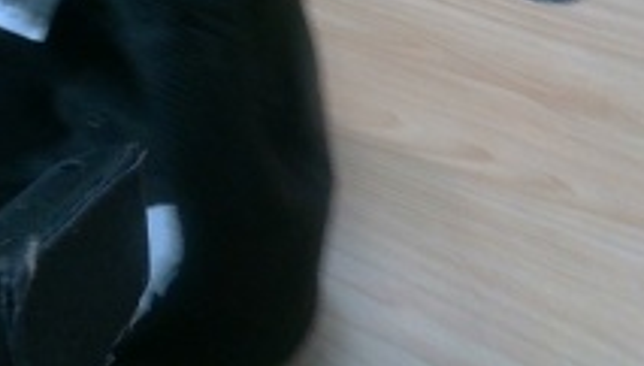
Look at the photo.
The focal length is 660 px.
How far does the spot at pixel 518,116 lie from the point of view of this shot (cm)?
32.8 cm

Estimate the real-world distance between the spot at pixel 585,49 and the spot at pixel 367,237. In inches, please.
7.1 in

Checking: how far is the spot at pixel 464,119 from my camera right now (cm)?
32.8 cm

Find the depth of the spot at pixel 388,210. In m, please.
0.292 m

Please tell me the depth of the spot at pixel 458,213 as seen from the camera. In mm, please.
290 mm

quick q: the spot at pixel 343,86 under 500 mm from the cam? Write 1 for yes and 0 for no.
1

